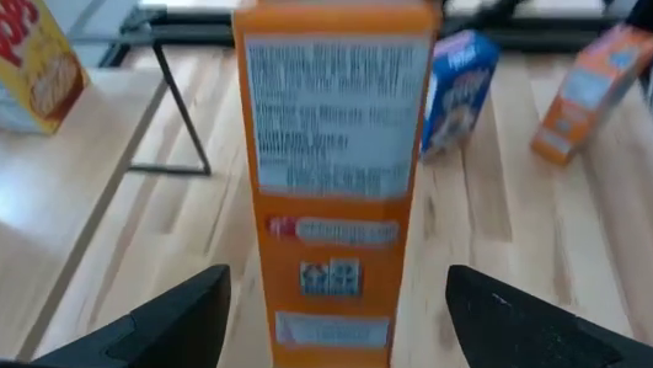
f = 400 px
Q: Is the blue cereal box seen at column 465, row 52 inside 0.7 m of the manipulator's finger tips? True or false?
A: true
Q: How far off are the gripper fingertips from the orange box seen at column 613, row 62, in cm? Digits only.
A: 39.1
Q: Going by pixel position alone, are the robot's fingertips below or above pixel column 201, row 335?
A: above
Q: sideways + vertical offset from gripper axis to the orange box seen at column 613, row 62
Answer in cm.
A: right 26.3, up 6.3
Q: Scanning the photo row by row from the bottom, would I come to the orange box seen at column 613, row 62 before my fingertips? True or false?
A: false
